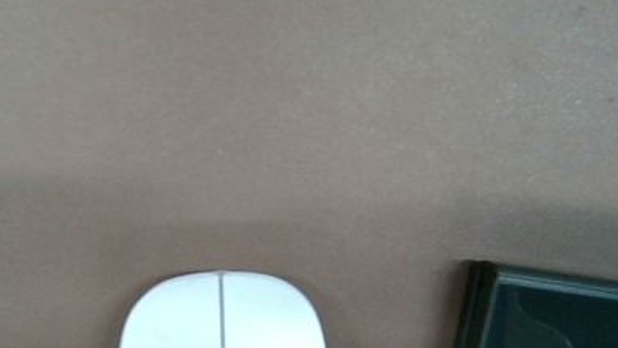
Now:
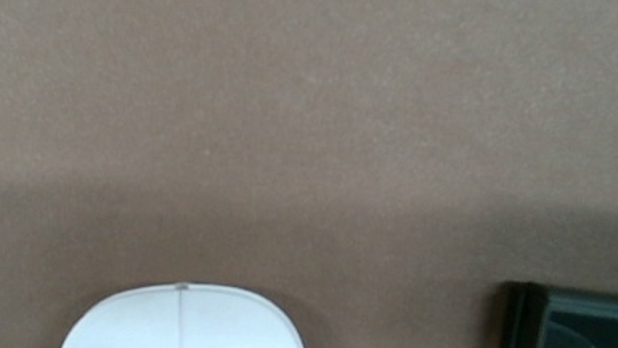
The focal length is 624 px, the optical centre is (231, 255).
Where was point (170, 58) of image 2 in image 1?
[190, 73]
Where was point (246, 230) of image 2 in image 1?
[252, 216]
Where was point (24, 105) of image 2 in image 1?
[69, 111]
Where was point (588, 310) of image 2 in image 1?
[529, 283]
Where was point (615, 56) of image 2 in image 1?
[557, 75]
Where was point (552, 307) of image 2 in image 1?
[501, 280]
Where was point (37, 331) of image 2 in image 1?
[78, 299]
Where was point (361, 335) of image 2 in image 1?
[346, 304]
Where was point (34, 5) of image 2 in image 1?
[78, 28]
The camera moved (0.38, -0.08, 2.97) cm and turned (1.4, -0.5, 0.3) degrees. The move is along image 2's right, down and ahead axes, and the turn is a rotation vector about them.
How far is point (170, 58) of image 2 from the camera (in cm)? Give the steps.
Same point in image 1: (190, 73)
Lens distortion: small
Corrected for the turn = (190, 73) rotated by (-1.4, 0.5, -0.3) degrees = (195, 90)
Shift in y = 90 - 58 = 32 px
Pixels from centre = 90 - 255 = -165 px
Depth = (focal length · move down - pixels from centre · move ahead) / shift = (624 · (-0.08) - (-165) · 2.97) / 32 = (-49.92 - (-490.05)) / 32 = 440.13 / 32 = 13.8 cm
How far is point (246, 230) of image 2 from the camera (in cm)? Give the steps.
Same point in image 1: (252, 216)
Lens distortion: small
Corrected for the turn = (252, 216) rotated by (-1.4, 0.5, -0.3) degrees = (257, 231)
Shift in x = 257 - 246 = 11 px
Pixels from centre = 257 - 231 = 26 px
Depth = (focal length · move right - pixels from centre · move ahead) / shift = (624 · 0.38 - 26 · 2.97) / 11 = (237.12 - 77.22) / 11 = 159.9 / 11 = 14.5 cm
